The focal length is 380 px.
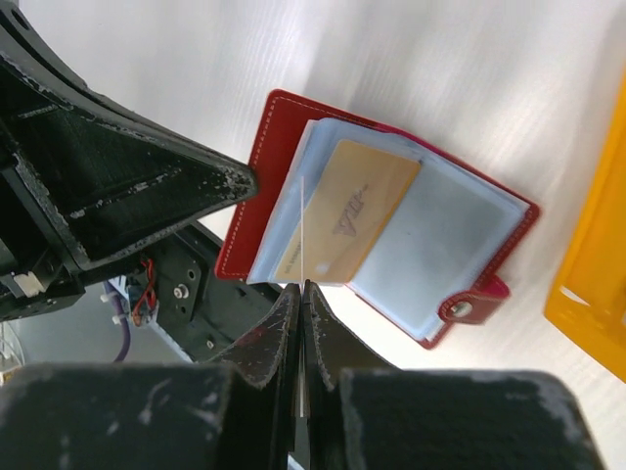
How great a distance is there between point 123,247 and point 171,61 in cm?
20.1

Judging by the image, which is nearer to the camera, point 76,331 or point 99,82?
point 99,82

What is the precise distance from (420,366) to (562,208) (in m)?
0.123

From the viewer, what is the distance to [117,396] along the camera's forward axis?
0.032 m

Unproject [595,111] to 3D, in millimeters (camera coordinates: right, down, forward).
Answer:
(123, -55, 165)

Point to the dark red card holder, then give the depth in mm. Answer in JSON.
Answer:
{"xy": [262, 176], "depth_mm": 180}

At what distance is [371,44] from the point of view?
21.2 centimetres

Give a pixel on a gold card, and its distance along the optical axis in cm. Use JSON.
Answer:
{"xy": [352, 211], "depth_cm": 19.9}

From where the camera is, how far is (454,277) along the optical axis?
0.210 m

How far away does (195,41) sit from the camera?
0.283m

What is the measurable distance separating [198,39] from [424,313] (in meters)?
0.250

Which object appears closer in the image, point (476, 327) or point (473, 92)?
point (473, 92)

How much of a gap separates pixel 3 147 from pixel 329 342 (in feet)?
0.421

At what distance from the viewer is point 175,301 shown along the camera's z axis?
1.166 feet

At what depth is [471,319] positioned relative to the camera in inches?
7.74

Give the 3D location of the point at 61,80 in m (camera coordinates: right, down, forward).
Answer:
(-0.096, -0.060, 0.144)

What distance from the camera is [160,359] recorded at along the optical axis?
400 mm

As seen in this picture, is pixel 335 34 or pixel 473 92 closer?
pixel 473 92

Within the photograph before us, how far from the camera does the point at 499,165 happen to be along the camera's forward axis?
0.190 m
